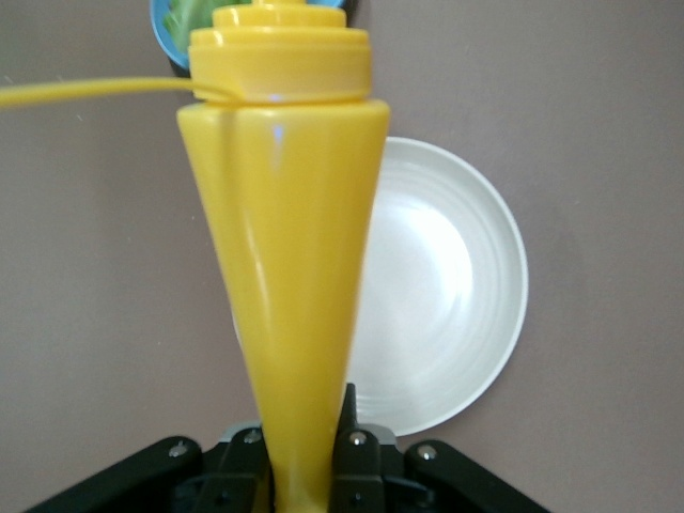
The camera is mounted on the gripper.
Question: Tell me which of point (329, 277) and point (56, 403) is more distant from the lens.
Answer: point (56, 403)

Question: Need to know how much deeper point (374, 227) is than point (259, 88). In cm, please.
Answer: 21.4

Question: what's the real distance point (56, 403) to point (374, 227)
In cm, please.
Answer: 30.5

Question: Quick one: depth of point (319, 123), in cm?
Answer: 8.6

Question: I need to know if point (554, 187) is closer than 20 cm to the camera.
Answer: no

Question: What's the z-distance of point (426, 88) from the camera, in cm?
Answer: 32.1

